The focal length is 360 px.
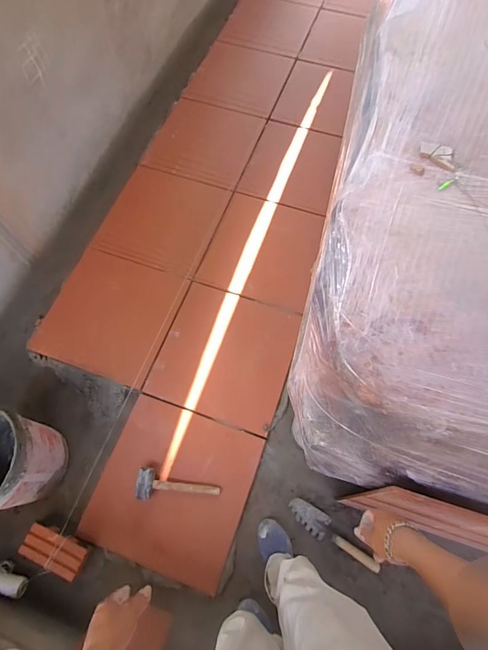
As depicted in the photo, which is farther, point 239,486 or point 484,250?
point 239,486

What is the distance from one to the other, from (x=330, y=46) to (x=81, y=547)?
9.284ft

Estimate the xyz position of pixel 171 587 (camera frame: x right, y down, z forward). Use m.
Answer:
(-0.236, 0.848, 1.163)

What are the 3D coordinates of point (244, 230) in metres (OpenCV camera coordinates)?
(0.001, -0.436, 1.651)

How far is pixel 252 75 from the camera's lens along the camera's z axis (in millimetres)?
2063

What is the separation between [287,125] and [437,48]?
996 mm

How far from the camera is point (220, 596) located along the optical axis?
1141 mm

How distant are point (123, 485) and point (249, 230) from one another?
116.3 cm

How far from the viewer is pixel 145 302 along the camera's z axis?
1495 mm

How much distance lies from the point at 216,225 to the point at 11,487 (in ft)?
4.047

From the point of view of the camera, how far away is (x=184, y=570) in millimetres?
1177

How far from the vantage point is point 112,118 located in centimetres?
169.9

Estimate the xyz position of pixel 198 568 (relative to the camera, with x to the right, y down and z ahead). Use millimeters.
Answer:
(-148, 798, 1177)

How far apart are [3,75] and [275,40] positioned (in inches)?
68.77

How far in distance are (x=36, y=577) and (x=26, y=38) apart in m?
1.780

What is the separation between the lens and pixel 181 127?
1.871 metres

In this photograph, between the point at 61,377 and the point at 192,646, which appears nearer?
the point at 192,646

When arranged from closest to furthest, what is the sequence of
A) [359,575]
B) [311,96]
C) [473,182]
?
[473,182]
[359,575]
[311,96]

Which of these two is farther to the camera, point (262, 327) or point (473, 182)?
point (262, 327)

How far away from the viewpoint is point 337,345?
0.675m

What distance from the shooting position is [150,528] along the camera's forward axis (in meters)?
1.221

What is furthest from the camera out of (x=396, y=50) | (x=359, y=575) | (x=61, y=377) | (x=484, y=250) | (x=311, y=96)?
(x=311, y=96)

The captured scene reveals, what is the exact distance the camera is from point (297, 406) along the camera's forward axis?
101.4cm
